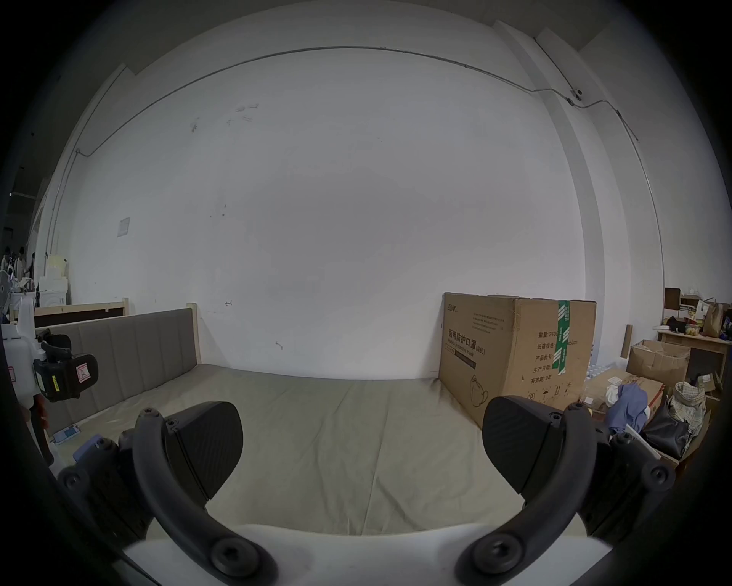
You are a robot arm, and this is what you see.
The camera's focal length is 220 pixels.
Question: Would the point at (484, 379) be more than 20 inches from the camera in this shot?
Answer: Yep

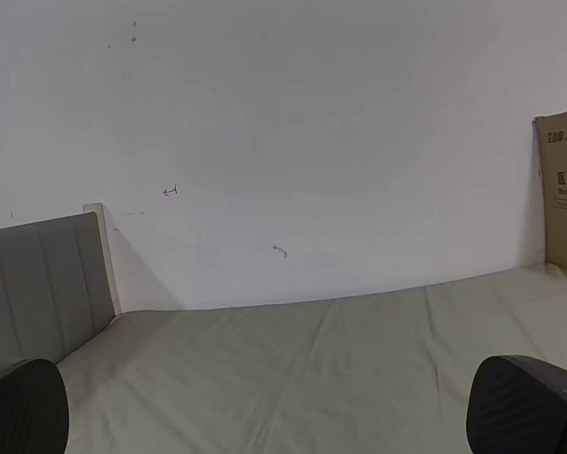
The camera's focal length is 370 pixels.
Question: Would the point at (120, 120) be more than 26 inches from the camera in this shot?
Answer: Yep

